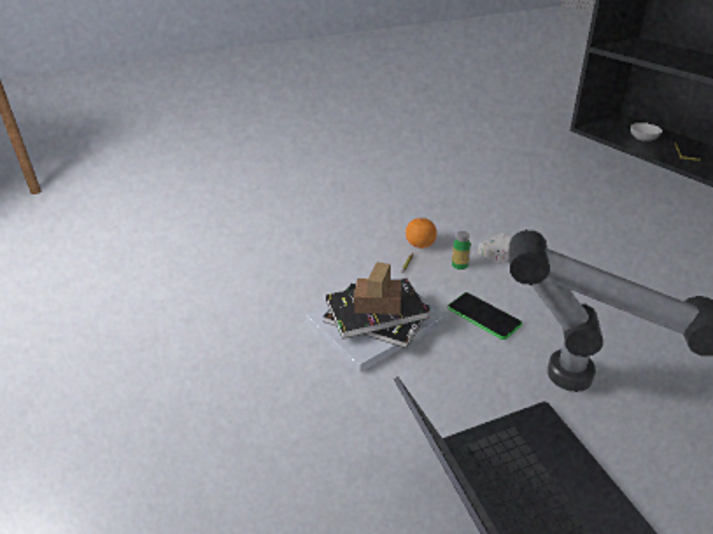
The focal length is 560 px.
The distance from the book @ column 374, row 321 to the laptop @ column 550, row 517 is 474 mm.
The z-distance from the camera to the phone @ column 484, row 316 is 1186 mm.
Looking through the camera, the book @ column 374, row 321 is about 1117 mm away.
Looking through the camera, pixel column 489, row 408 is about 992 mm away.
